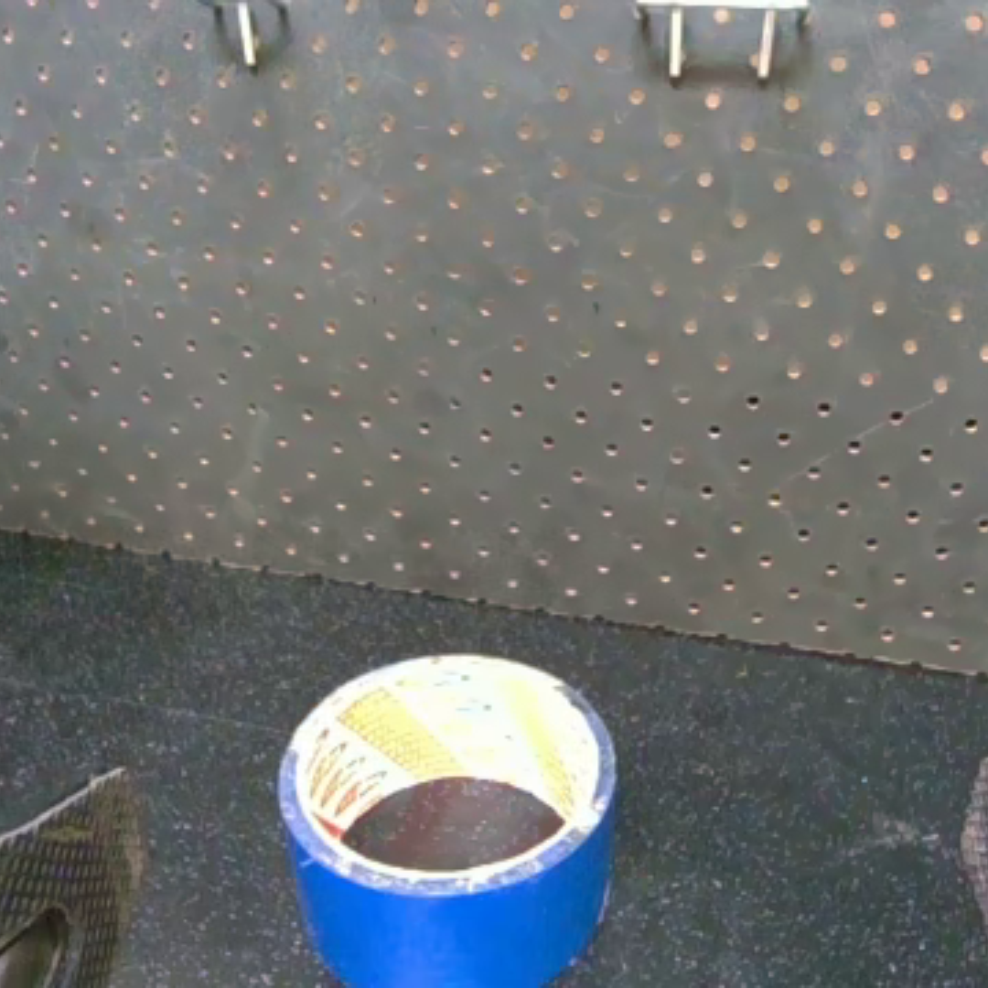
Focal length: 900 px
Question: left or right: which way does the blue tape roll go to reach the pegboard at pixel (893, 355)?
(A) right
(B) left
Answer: A

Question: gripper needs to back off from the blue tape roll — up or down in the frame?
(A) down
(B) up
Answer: B

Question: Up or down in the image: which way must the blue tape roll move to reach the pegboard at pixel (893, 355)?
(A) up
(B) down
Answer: A

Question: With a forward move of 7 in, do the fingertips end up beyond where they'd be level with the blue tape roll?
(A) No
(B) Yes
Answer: B

